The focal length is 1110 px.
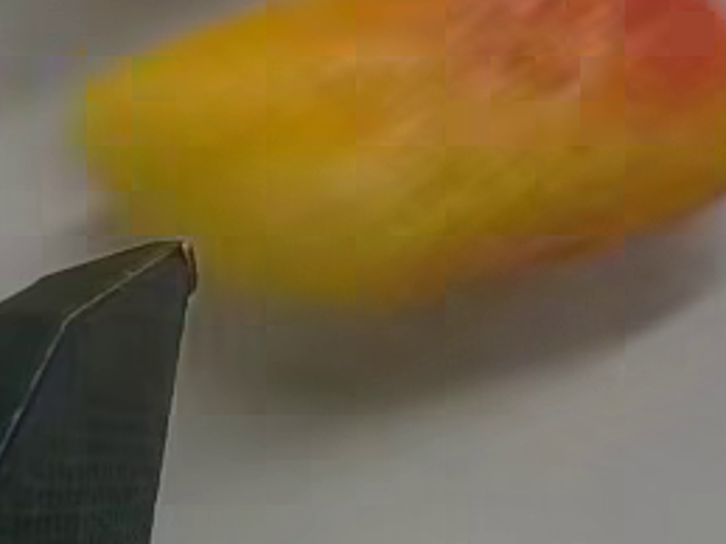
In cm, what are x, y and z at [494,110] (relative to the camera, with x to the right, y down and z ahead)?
(2.0, -2.4, 16.5)

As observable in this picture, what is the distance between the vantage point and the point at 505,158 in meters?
0.165

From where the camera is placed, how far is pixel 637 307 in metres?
0.200

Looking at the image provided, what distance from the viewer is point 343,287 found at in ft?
0.562

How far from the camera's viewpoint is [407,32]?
16.8 centimetres

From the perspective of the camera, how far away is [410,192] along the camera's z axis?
16.5 cm

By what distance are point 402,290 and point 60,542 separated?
104 mm

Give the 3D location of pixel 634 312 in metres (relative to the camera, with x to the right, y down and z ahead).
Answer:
(0.050, 0.007, 0.200)

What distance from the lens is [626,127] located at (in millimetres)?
167

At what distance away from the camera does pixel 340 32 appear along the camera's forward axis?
169 mm

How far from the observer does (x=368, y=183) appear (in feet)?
0.542

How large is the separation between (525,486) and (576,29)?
0.076m

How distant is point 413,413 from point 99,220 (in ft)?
0.216

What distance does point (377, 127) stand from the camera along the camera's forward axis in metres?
0.164

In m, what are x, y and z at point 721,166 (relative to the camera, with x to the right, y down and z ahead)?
(0.058, -0.017, 0.174)
